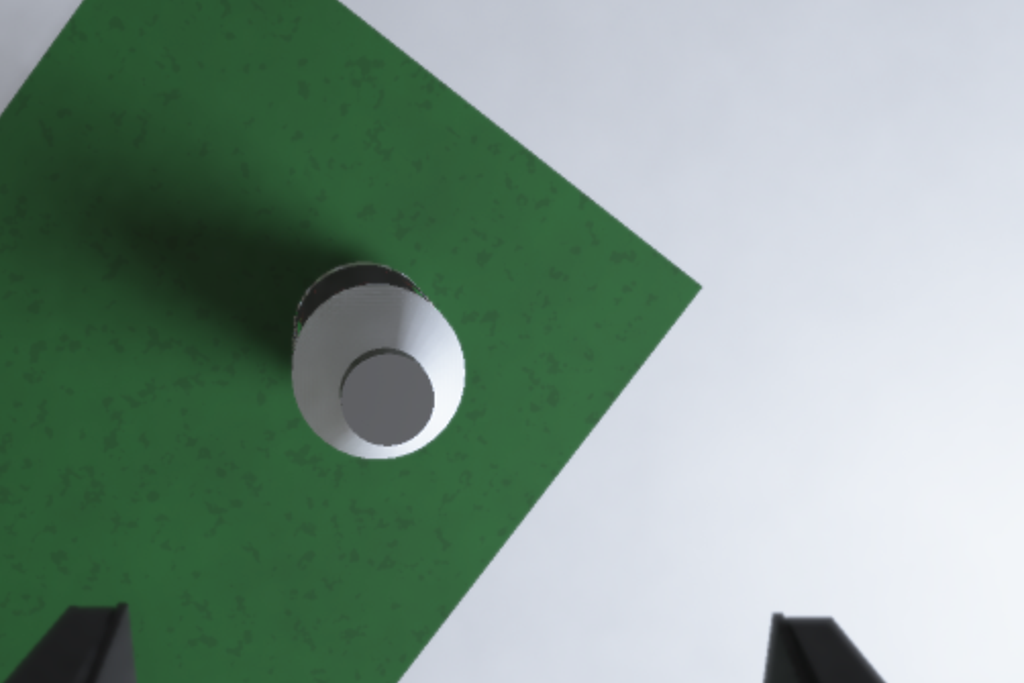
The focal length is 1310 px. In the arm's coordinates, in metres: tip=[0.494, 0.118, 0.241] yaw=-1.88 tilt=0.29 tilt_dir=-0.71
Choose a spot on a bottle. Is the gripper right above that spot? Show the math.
Bottle: pixel (374, 361)
Spot straight below the gripper: (348, 318)
Gap right in the image: about 0.007 m
Gap up in the image: about -0.009 m
Image right, in the arm's axes = (cos(yaw), sin(yaw)) = (cos(-1.88), sin(-1.88)) = (-0.304, -0.953)
Image up, in the arm's axes = (-sin(yaw), cos(yaw)) = (0.953, -0.304)
Move = gap right * image right + gap up * image up = 0.007 * (-0.304, -0.953) + (-0.009) * (0.953, -0.304) = (-0.011, -0.004) m
Goal = tip + move = (0.494, 0.118) + (-0.011, -0.004) = (0.483, 0.114) m
Length of the move = sqrt((-0.011)^2 + (-0.004)^2) = 0.012 m
Lined up (within 0.02 m)? 0.012 < 0.02, so yes
